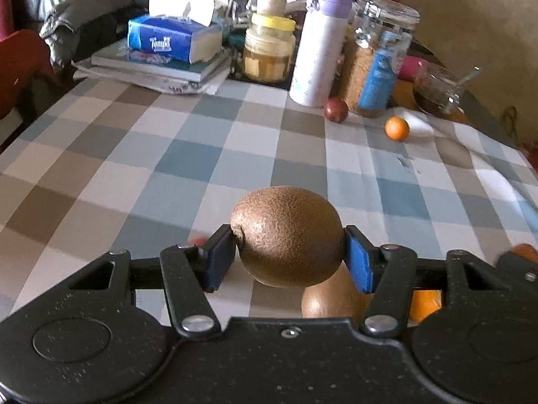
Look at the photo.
Lowering the maximum range of a depth filter until one of the kiwi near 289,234 or the white bottle near 329,4 is dropped, which goes first? Answer: The white bottle
If a laser pointer's dot moved from the kiwi to the small orange near 396,126 on a screen displaying this picture, would it travel right or left? Answer: Right
Which direction, left or right as seen in the image, should the kiwi be nudged to get it closer to the small orange near 396,126? Answer: Right
A helper must lay a rope straight from the camera to one object. Which requires the shortest rope, the white bottle near 329,4 or the kiwi? Answer: The kiwi
